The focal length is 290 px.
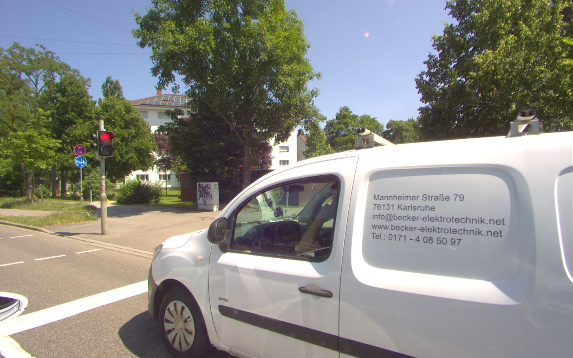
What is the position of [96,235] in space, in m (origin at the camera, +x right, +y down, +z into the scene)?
(-5.65, 1.46, 8.68)

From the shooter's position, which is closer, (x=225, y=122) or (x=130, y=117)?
(x=225, y=122)

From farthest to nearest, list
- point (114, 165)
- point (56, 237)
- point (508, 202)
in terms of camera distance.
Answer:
point (114, 165) → point (56, 237) → point (508, 202)

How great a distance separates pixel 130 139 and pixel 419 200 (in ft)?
107

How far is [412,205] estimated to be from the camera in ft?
5.06

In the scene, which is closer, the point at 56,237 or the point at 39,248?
the point at 39,248

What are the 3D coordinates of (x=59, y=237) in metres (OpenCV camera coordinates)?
(-6.64, 1.50, 8.55)

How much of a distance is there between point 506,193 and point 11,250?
9.44 m

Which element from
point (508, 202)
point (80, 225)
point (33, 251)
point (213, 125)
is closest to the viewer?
point (508, 202)

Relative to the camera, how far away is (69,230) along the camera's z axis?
32.0ft

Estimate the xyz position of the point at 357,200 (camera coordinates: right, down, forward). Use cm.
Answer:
(42, 9, 172)

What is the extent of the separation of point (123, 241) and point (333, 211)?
24.9ft

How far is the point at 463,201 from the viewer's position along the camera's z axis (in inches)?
58.7

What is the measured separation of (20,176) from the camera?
33.3 meters

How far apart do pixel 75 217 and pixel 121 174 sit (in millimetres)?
21066

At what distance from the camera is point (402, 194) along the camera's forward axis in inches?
63.6

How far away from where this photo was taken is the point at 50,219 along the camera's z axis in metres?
10.7

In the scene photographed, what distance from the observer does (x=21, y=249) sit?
7.00m

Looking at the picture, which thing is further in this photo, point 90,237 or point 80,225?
point 80,225

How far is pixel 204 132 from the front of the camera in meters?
15.8

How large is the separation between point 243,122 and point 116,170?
19728mm

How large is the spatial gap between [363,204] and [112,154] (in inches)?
361

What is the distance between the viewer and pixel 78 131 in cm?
3150
